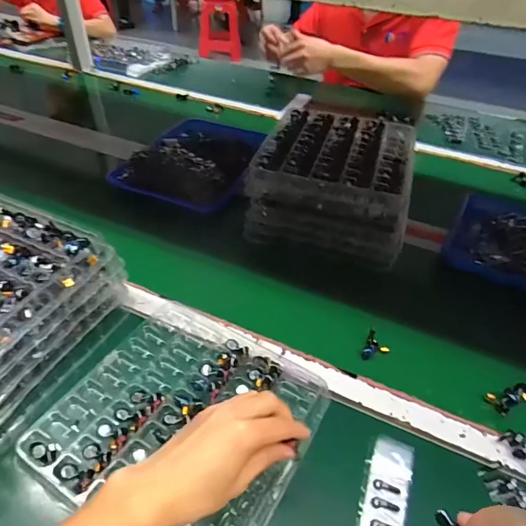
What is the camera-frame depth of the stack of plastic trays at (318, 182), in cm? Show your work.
Edge pixels: (248, 167), (410, 202)
Physical size parallel to the image plane ≈ 30.8 cm
Apparent size = sqrt((410 - 248)^2 + (202 - 167)^2) = 166 px
Focal length ≈ 410 px
Distance = focal length * physical size / apparent size = 410 * 30.8 / 166 = 76.1 cm
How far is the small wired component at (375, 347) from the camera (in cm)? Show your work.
Edge pixels: (370, 329), (370, 358)
Physical size parallel to the image plane ≈ 4.1 cm
Apparent size = 358 - 329 = 29 px
Distance = focal length * physical size / apparent size = 410 * 4.1 / 29 = 58.0 cm
